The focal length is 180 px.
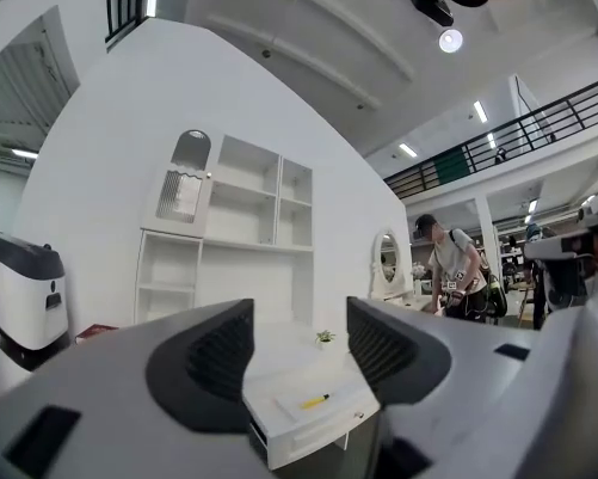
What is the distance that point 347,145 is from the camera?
1.981 meters

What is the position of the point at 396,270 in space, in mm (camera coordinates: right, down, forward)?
(1201, 408, 2078)

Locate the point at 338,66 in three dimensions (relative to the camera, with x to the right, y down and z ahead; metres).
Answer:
(1.059, -4.583, 3.439)

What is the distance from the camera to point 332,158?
1772 mm

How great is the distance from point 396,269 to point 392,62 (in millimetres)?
5350

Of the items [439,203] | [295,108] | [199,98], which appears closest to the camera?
[199,98]

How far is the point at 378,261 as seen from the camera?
72.48 inches

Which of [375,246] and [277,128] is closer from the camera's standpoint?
[277,128]

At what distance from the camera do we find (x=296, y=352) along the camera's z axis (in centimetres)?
77.3

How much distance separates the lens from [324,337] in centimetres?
81.0

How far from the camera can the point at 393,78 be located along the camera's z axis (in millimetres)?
3532

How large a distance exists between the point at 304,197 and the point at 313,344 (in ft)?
3.189

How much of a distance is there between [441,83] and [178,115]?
617.8 cm

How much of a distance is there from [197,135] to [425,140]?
6393 mm

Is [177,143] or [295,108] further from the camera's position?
[295,108]

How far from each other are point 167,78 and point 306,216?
1662mm

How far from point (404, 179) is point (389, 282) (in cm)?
371.6

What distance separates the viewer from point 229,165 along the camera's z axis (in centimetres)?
116.1

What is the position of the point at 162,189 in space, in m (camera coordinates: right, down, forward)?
(-0.652, -0.220, 0.720)

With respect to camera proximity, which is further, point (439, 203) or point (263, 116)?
point (439, 203)

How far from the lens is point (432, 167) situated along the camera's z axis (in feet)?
12.065

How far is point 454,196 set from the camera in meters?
3.135

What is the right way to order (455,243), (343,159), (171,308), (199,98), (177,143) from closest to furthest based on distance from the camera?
(177,143) < (171,308) < (199,98) < (455,243) < (343,159)
